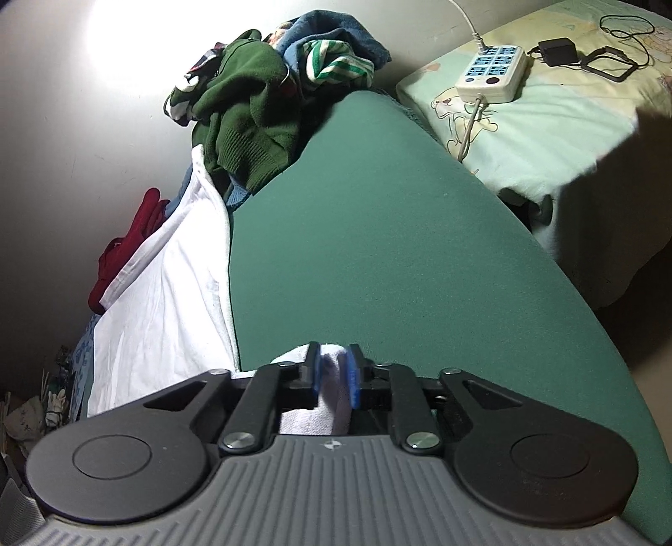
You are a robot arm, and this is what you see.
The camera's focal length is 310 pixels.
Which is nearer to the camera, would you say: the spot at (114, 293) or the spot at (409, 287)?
The spot at (409, 287)

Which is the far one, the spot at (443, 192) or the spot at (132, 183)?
The spot at (132, 183)

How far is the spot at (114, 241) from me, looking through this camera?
0.681 m

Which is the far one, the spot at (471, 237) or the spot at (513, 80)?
The spot at (513, 80)

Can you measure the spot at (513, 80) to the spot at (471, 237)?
0.396 m

